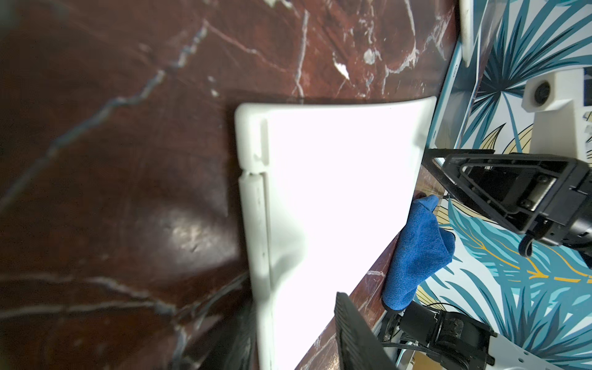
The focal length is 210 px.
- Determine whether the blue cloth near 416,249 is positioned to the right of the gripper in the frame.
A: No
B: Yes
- B: Yes
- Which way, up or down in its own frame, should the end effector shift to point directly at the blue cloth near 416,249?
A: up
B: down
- B: down
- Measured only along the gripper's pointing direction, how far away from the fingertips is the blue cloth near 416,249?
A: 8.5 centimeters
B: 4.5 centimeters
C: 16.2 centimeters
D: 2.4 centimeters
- C: 16.2 centimeters
